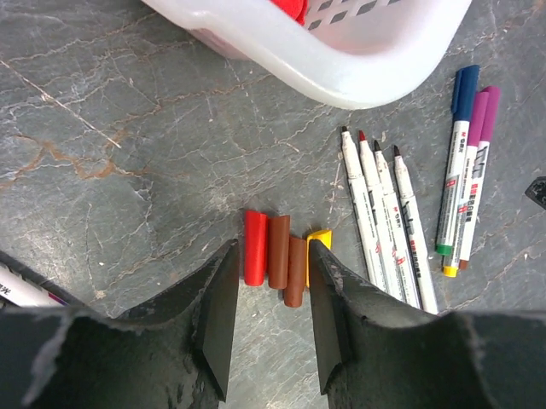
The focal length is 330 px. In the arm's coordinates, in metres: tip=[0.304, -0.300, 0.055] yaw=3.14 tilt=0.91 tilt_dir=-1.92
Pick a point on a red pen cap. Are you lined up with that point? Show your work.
Red pen cap: at (254, 219)
Going straight down, the gripper lands at: (248, 237)
Offset right in the picture ≈ 0.004 m
Offset up in the picture ≈ 0.010 m
Picture right, in the arm's axes = (cos(yaw), sin(yaw)) = (cos(3.14), sin(3.14)) = (-1.000, 0.002)
Picture up, in the arm's axes = (-sin(yaw), cos(yaw)) = (-0.002, -1.000)
Move = offset right × picture right + offset up × picture up = 0.004 × (-1.000, 0.002) + 0.010 × (-0.002, -1.000) = (-0.004, -0.010) m
New position = tip + move = (0.304, -0.300) + (-0.004, -0.010) = (0.300, -0.310) m
Distance to move = √((-0.004)² + (-0.010)²) = 0.011 m
Lined up (within 0.02 m)? 0.011 < 0.02, so yes
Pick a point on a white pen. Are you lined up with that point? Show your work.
White pen: at (408, 202)
Going straight down, the gripper lands at: (248, 237)
Offset right in the picture ≈ 0.119 m
Offset up in the picture ≈ 0.016 m
Picture right, in the arm's axes = (cos(yaw), sin(yaw)) = (cos(3.14), sin(3.14)) = (-1.000, 0.002)
Picture up, in the arm's axes = (-sin(yaw), cos(yaw)) = (-0.002, -1.000)
Move = offset right × picture right + offset up × picture up = 0.119 × (-1.000, 0.002) + 0.016 × (-0.002, -1.000) = (-0.119, -0.016) m
New position = tip + move = (0.304, -0.300) + (-0.119, -0.016) = (0.185, -0.316) m
Distance to move = √((-0.119)² + (-0.016)²) = 0.120 m
Lined up (within 0.02 m)? 0.120 ≥ 0.02, so no
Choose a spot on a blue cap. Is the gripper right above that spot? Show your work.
Blue cap: at (467, 76)
Going straight down, the gripper lands at: (248, 237)
Offset right in the picture ≈ 0.167 m
Offset up in the picture ≈ 0.107 m
Picture right, in the arm's axes = (cos(yaw), sin(yaw)) = (cos(3.14), sin(3.14)) = (-1.000, 0.002)
Picture up, in the arm's axes = (-sin(yaw), cos(yaw)) = (-0.002, -1.000)
Move = offset right × picture right + offset up × picture up = 0.167 × (-1.000, 0.002) + 0.107 × (-0.002, -1.000) = (-0.167, -0.107) m
New position = tip + move = (0.304, -0.300) + (-0.167, -0.107) = (0.137, -0.407) m
Distance to move = √((-0.167)² + (-0.107)²) = 0.198 m
Lined up (within 0.02 m)? 0.198 ≥ 0.02, so no
